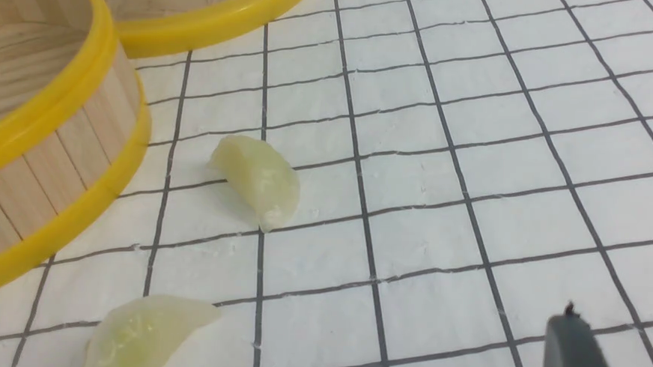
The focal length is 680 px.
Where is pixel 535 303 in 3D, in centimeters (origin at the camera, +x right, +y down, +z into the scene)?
(8.1, 4.7, 25.8)

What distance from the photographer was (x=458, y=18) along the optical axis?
0.43 metres

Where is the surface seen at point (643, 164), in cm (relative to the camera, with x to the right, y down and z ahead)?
(14.6, -0.9, 30.4)

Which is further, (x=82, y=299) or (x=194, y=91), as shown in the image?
(x=194, y=91)

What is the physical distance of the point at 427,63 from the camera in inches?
15.60

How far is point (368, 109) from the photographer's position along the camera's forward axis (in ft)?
1.22

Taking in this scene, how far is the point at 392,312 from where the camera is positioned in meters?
0.27

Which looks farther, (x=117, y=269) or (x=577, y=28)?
(x=577, y=28)

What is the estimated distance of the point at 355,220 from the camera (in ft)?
1.01

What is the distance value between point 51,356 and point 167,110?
0.17m

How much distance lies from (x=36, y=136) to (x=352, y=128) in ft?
0.49

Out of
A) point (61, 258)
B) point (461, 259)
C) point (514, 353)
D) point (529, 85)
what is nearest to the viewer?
point (514, 353)

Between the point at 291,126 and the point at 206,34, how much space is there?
0.11 m

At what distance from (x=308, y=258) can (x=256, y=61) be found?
0.569ft

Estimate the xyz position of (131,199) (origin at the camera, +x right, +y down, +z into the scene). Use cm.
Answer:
(-9.6, 0.8, 34.5)

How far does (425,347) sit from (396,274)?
3.9 cm

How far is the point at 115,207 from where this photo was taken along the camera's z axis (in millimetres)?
343

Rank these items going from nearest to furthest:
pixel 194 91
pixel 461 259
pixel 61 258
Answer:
1. pixel 461 259
2. pixel 61 258
3. pixel 194 91

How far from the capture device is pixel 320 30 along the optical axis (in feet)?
1.46

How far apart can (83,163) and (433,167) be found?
6.46 inches

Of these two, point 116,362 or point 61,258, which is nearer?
point 116,362

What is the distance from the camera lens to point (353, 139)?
1.158 feet

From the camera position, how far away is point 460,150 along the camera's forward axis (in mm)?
333
